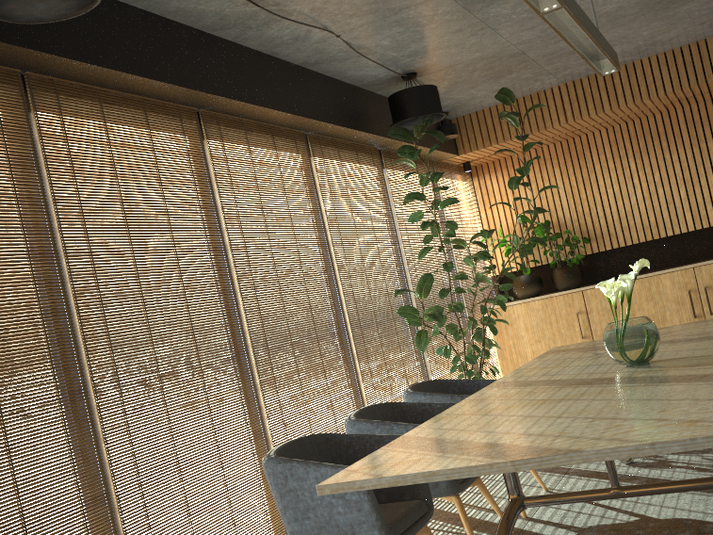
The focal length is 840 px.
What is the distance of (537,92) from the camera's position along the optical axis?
927 centimetres

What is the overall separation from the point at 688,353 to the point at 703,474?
4.73 ft

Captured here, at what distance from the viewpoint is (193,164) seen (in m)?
5.42

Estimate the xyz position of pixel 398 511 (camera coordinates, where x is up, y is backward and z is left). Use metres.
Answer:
(-1.20, -4.07, -0.21)

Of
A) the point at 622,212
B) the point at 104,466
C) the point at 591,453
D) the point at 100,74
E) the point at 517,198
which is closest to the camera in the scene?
the point at 591,453

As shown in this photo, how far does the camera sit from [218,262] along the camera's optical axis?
213 inches

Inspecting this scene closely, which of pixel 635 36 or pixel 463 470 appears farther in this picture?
pixel 635 36

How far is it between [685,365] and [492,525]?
1932mm

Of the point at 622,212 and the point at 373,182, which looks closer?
the point at 373,182

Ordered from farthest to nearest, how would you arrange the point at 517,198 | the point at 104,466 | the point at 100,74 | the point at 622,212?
1. the point at 622,212
2. the point at 517,198
3. the point at 100,74
4. the point at 104,466

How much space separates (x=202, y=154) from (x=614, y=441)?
3.65 metres

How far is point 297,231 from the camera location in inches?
253

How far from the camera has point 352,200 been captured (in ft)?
24.4

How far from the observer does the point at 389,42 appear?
21.2ft

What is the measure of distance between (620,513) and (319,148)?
12.4 ft

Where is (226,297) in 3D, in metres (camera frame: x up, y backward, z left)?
(-0.19, -5.40, 0.84)

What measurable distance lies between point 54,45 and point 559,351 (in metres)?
3.93

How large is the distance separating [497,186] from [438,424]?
23.4 feet

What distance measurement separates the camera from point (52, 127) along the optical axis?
4.38 meters

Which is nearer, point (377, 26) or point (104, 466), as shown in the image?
point (104, 466)

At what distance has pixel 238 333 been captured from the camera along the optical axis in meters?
5.43

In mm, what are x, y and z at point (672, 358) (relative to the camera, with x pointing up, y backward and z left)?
(-477, -4337, -1658)

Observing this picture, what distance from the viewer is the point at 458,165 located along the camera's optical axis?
408 inches
